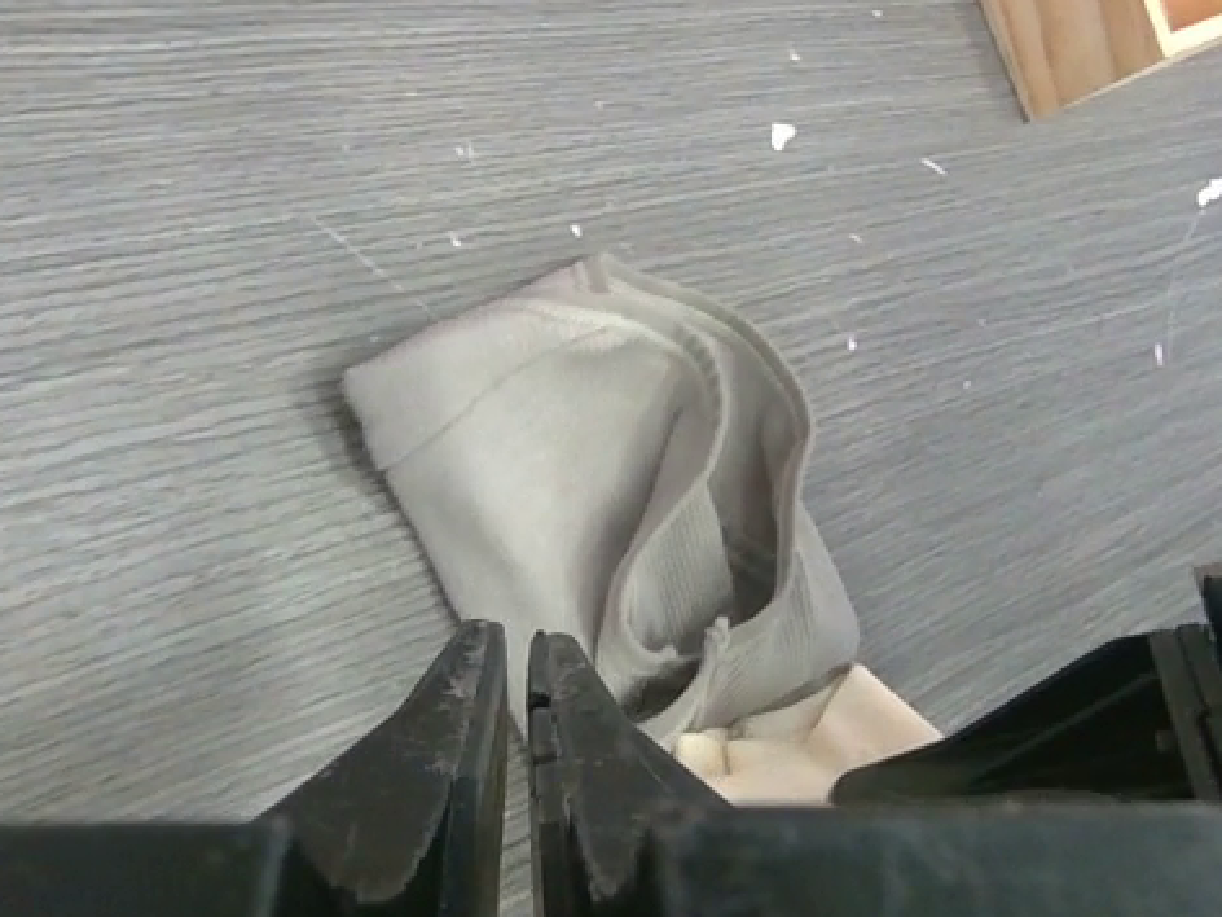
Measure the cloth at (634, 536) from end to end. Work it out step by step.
True size ~ 11.3 cm
Edge pixels: (528, 289), (717, 727)
Size in pixels = sqrt((717 - 528)**2 + (727 - 289)**2) = 477 px
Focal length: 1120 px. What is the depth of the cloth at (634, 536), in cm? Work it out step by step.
Distance from the camera = focal length * true size / size in pixels = 1120 * 11.3 / 477 = 26.5 cm
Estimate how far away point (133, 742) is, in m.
0.209
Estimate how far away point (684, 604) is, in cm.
26.8
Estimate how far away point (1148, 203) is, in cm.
40.9
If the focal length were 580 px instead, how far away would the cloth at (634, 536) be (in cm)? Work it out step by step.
Distance from the camera = focal length * true size / size in pixels = 580 * 11.3 / 477 = 13.7 cm
